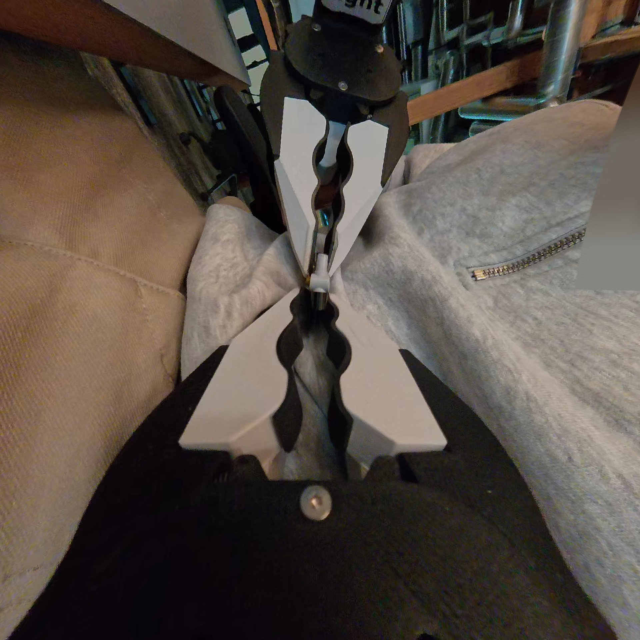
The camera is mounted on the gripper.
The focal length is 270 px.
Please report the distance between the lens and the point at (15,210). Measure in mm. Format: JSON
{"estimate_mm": 89}
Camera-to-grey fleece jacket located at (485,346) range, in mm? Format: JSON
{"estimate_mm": 116}
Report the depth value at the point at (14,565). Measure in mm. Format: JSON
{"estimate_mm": 62}
